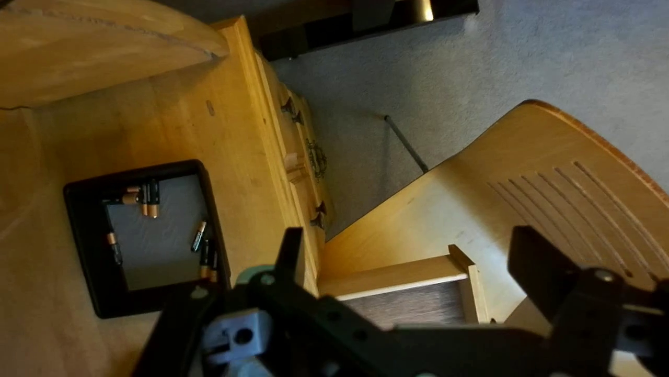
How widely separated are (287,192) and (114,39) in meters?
0.248

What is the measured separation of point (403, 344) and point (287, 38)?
1154mm

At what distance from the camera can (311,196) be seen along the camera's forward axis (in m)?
0.763

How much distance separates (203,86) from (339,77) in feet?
2.532

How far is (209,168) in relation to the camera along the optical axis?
0.496m

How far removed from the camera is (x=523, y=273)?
0.488 ft

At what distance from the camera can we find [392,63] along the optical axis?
1188 millimetres

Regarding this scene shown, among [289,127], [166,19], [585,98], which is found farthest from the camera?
[585,98]

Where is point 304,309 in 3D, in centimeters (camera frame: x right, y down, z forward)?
(-0.8, 2.9, 9.5)

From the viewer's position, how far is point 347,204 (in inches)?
49.09

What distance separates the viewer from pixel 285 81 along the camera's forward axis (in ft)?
3.969

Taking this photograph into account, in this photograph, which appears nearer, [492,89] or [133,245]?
[133,245]

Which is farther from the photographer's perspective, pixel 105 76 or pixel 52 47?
pixel 105 76

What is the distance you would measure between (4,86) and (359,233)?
2.098ft

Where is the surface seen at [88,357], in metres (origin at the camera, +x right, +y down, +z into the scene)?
(-0.347, 0.233, 0.536)

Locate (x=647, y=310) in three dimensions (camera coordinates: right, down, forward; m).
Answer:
(0.088, 0.034, 0.109)

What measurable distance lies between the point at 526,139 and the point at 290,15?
0.884 metres

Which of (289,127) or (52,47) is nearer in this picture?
(52,47)

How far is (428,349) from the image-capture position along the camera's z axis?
8.9 cm

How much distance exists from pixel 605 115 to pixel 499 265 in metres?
0.697

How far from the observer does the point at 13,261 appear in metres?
0.521

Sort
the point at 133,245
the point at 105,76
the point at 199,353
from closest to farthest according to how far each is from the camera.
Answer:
the point at 199,353, the point at 105,76, the point at 133,245

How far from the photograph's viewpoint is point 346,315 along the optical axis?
0.301 ft
